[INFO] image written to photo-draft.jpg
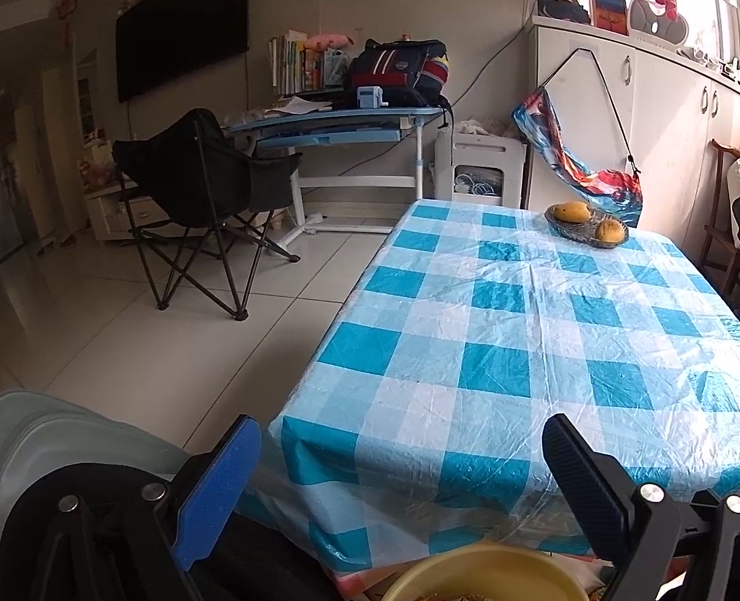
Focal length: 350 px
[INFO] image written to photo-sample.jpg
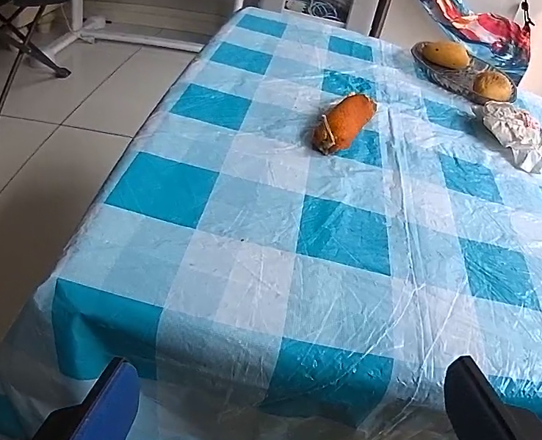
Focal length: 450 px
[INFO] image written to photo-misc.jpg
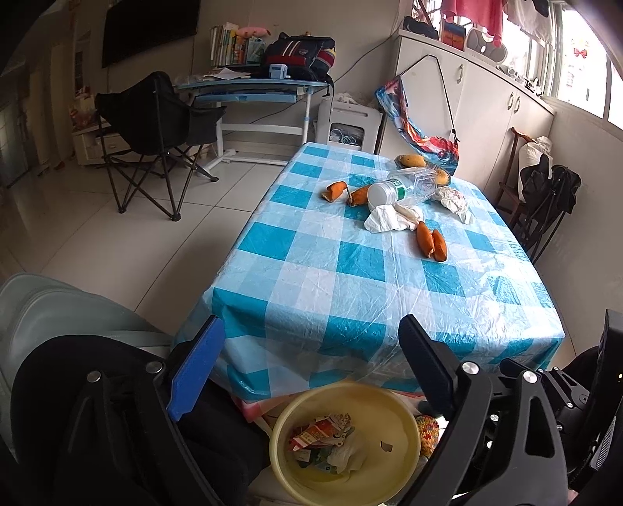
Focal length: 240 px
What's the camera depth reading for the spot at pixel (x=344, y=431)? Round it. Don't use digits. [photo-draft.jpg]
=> twenty-two centimetres
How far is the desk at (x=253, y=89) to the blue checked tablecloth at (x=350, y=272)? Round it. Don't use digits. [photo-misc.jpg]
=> one hundred twenty centimetres
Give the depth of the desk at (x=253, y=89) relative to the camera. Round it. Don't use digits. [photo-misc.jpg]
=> one hundred one centimetres
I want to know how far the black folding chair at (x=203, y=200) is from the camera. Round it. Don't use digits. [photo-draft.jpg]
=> ninety centimetres
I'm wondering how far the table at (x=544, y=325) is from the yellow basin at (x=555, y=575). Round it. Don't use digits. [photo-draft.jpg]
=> twenty-six centimetres
